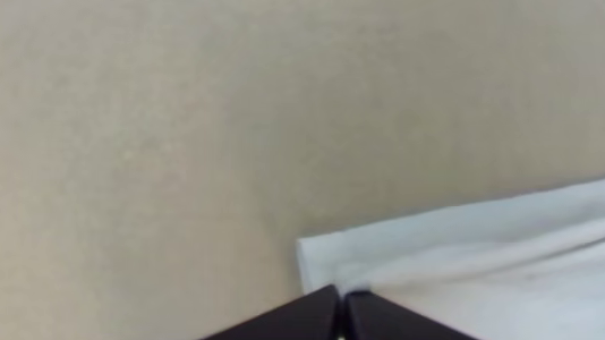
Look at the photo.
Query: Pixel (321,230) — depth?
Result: 19.7 centimetres
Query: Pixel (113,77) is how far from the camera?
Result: 20.6 centimetres
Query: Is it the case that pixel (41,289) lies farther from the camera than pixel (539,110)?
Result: no
